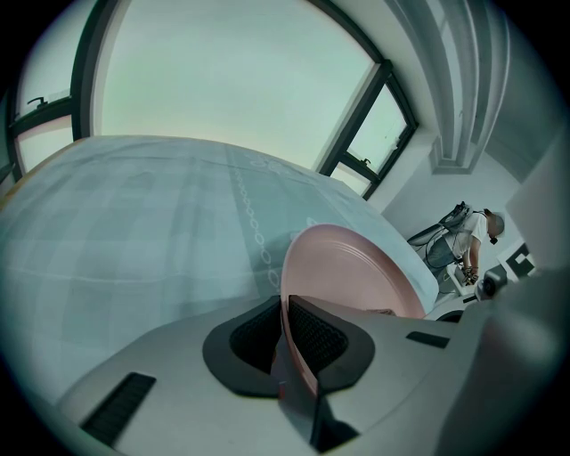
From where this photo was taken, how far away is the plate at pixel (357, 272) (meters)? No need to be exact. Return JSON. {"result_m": 0.19}
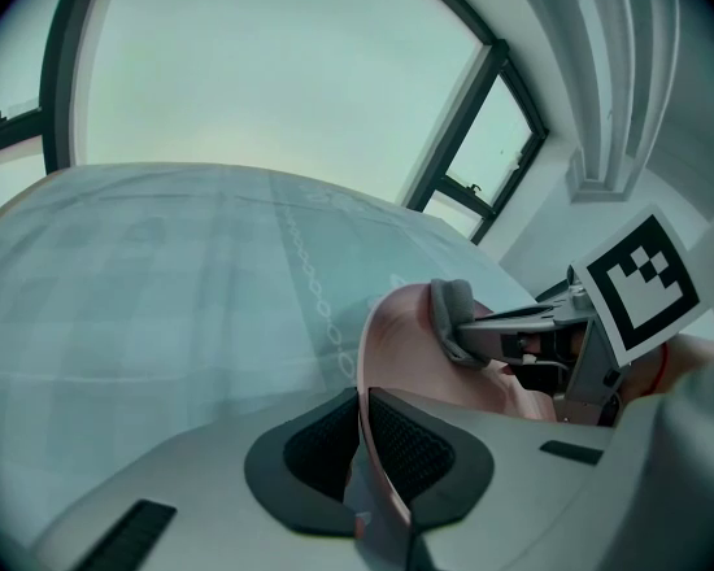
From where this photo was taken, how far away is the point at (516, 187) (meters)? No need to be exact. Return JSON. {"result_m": 1.22}
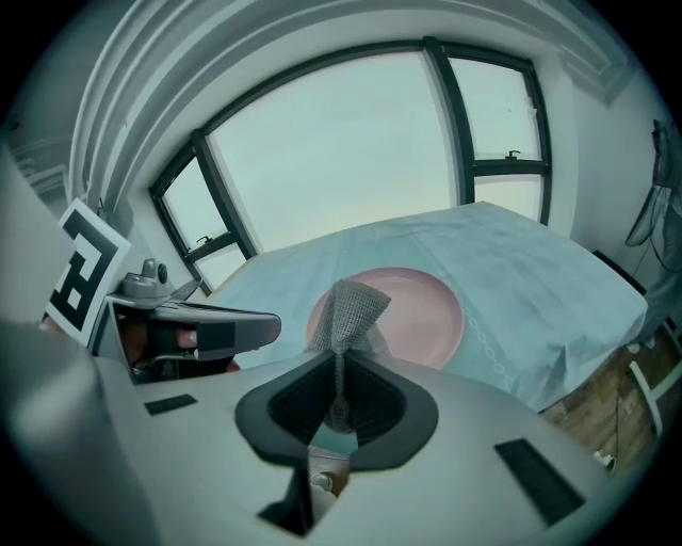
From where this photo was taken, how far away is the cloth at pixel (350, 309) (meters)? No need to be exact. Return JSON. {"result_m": 0.11}
